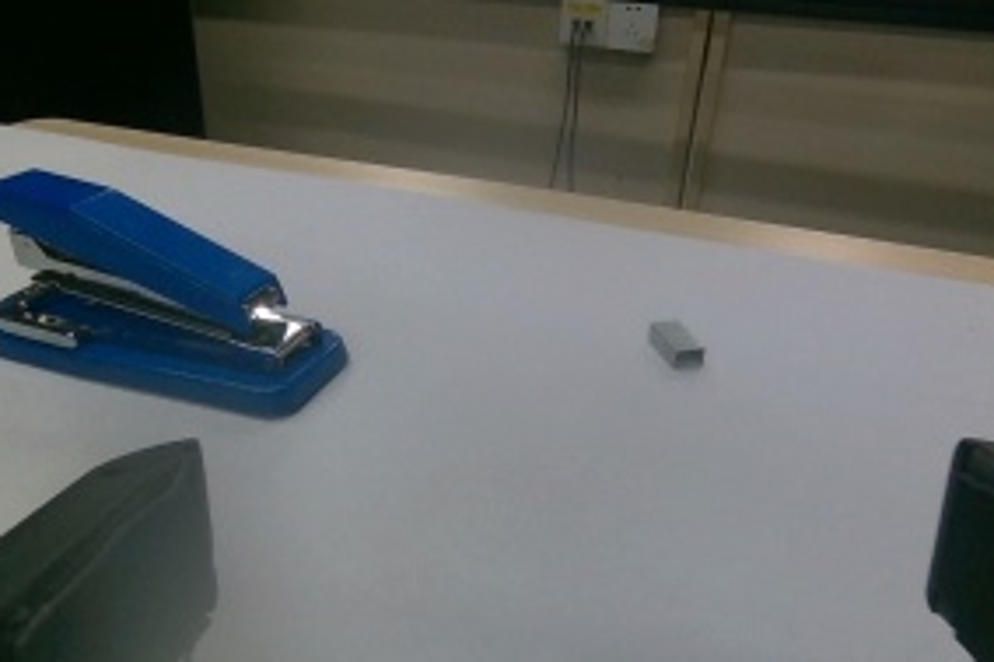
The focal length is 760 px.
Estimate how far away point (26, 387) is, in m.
0.27
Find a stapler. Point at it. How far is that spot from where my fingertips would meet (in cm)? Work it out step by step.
Where the fingertips would meet: at (559, 460), depth ≈ 11.2 cm
Stapler: at (148, 313), depth ≈ 27.3 cm
Forward = object depth - fingertip depth = 27.3 - 11.2 = 16.1 cm
Right of the fingertips ≈ -13.5 cm
Down from the fingertips ≈ -4.3 cm
Straight-line distance = √(forward² + right² + down²) = √(16.1² + (-13.5)² + (-4.3)²) = 21.4 cm
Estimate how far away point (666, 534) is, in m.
0.22
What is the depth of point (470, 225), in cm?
40.8
